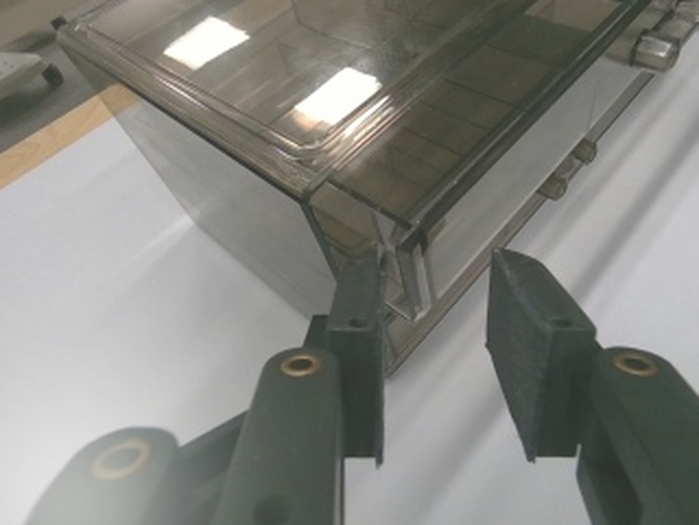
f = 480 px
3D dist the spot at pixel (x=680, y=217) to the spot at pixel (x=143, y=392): 24 centimeters
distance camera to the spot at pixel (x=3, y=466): 19 centimeters
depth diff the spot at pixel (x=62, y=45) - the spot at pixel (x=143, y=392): -3 centimeters
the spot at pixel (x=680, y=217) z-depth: 19 centimeters
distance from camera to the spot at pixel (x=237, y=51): 14 centimeters
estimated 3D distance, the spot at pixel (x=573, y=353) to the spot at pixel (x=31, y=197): 31 centimeters
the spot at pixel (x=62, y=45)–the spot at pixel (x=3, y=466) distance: 16 centimeters
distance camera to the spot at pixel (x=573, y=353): 7 centimeters
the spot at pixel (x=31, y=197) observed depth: 29 centimeters
